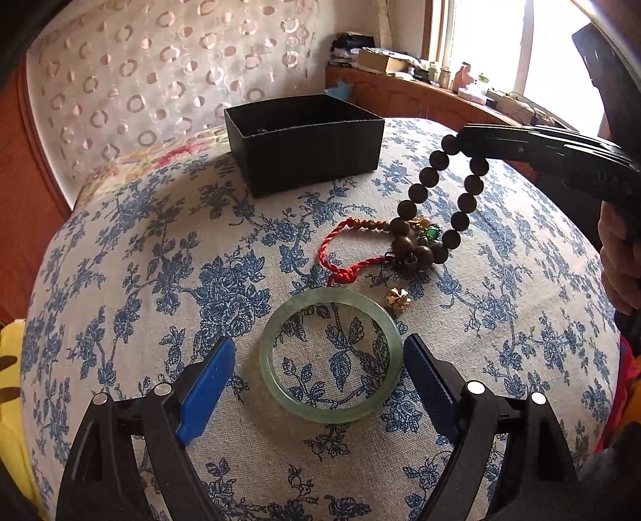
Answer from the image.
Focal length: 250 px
Out of the small gold charm at 397,298 and the surface at 347,432, closest to the camera is the surface at 347,432.
The front-to-back separation from the box at 304,141 back to the cluttered wooden sill at 420,79 is 104.3 centimetres.
distance from the small gold charm at 397,298 to the cloth at 160,280 is roughly 15.4 centimetres
The range from the camera to the cloth at 160,280 is 14.5 centimetres.
The depth of the surface at 363,104 is 153.5 centimetres.
From where the picture was taken, the surface at 355,292 is about 13.5 centimetres away.
The extra depth of the surface at 389,294 over the surface at 271,452 is 5.0 centimetres.
